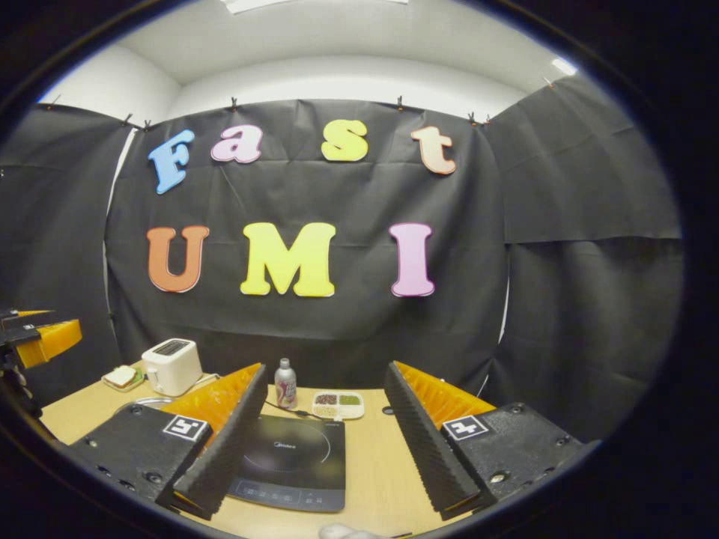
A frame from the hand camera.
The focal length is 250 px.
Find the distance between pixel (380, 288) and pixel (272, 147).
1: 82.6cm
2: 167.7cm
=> 1
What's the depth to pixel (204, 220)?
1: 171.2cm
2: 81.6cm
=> 2
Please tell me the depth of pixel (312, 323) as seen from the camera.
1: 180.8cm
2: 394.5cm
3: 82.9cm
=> 3
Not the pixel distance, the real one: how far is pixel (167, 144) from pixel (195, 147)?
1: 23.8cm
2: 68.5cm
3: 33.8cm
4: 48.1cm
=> 1
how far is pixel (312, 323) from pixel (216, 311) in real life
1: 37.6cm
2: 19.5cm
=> 1
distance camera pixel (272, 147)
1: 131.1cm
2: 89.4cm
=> 2
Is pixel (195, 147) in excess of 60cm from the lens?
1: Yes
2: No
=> 1
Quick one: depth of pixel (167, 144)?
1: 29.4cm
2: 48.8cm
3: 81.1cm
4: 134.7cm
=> 3
